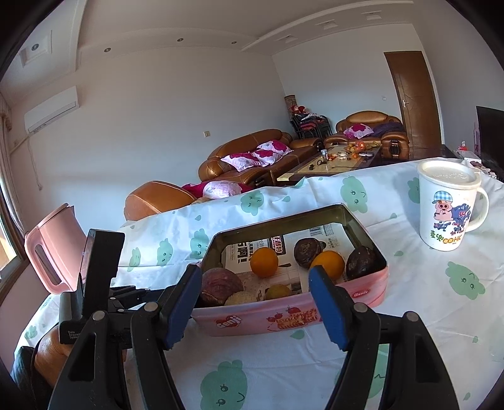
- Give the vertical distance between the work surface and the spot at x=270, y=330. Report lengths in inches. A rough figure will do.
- 0 inches
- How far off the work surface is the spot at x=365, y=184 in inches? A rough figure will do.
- 2 inches
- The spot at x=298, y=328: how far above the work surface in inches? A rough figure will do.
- 0 inches
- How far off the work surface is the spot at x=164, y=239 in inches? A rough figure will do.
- 1 inch
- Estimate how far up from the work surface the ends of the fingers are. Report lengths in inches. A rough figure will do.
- 3 inches
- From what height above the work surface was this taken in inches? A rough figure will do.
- 7 inches
